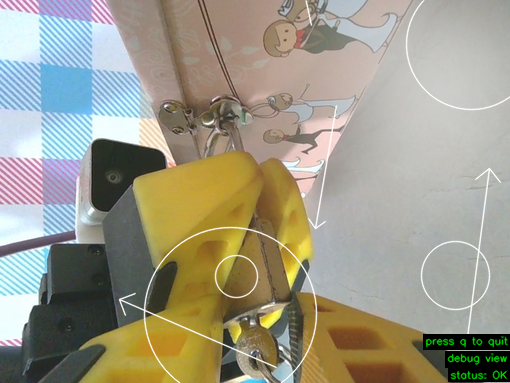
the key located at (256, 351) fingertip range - 1 centimeter
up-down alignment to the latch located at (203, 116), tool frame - up 4 centimeters
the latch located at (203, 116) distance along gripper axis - 6 centimeters
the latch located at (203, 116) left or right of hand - left
